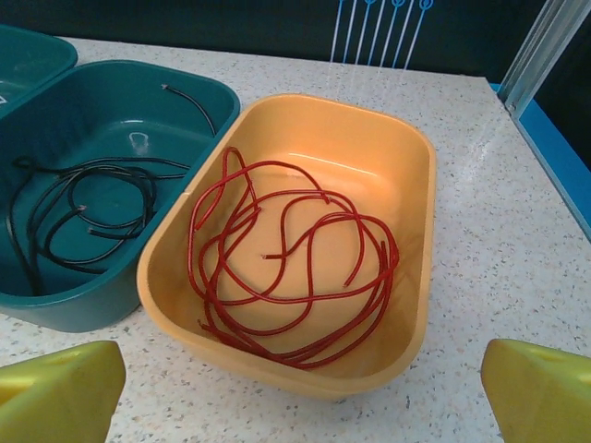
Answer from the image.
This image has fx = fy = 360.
Please determine how far apart the orange tray at pixel (x=411, y=185) and the spot at pixel (x=122, y=100) are.
[A] 0.486 metres
[B] 0.292 metres
[C] 0.176 metres
[D] 0.106 metres
-> [B] 0.292 metres
How far off is the spot at pixel (x=16, y=354) from whoever took this picture?
[A] 0.336 metres
[B] 0.226 metres
-> [B] 0.226 metres
The orange tray at pixel (x=411, y=185) — depth?
[A] 0.311 metres
[B] 0.468 metres
[C] 0.704 metres
[D] 0.207 metres
-> [A] 0.311 metres
How far off is the spot at pixel (x=204, y=233) from the spot at pixel (x=566, y=84)?
[A] 0.736 metres
[B] 0.500 metres
-> [B] 0.500 metres
depth of the spot at pixel (x=122, y=100)
[A] 0.673 metres
[B] 0.360 metres
[C] 1.259 metres
-> [B] 0.360 metres
I want to know how far the spot at pixel (x=539, y=289) is from the spot at pixel (x=424, y=93).
[A] 0.201 metres
[B] 0.444 metres
[C] 0.299 metres
[D] 0.135 metres
-> [C] 0.299 metres
which one is more distant the spot at pixel (x=424, y=93) or the spot at pixel (x=539, y=289)
[A] the spot at pixel (x=539, y=289)
[B] the spot at pixel (x=424, y=93)
-> [B] the spot at pixel (x=424, y=93)
